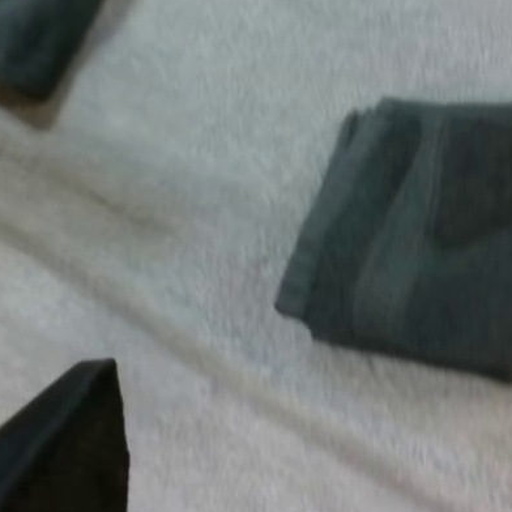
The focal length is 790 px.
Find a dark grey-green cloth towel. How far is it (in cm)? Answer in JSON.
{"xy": [434, 251], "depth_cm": 43.5}
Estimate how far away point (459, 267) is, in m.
0.429
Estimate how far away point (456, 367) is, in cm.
42.9
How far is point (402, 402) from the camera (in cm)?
43.4
